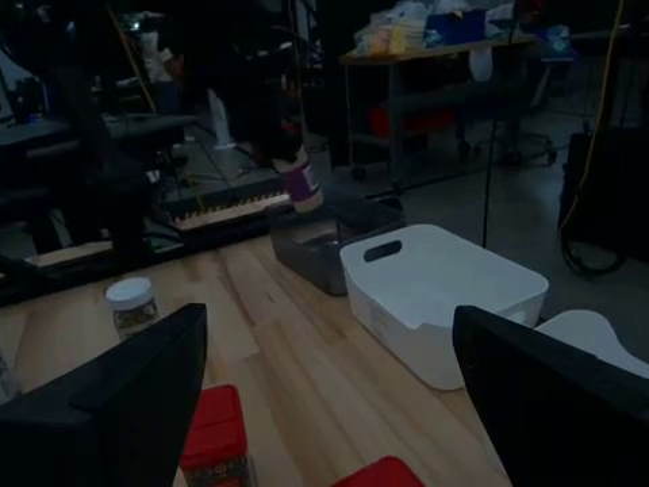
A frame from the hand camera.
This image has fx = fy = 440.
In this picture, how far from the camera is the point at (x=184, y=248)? Approximately 73.6 cm.
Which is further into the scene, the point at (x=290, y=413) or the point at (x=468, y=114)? The point at (x=468, y=114).
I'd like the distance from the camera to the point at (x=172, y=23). Approximately 50.7 cm.
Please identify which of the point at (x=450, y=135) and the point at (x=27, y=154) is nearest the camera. The point at (x=27, y=154).
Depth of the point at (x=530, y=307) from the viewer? Approximately 41.4 cm.
